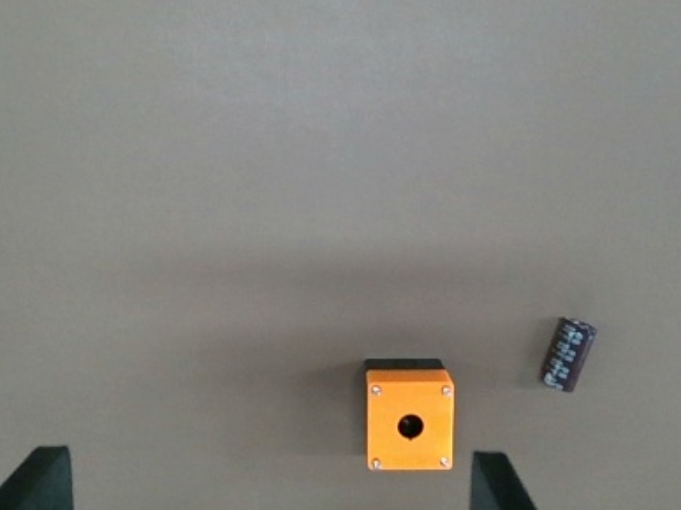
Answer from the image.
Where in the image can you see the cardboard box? I can't answer that: there isn't a cardboard box in the photo.
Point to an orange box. [407, 415]
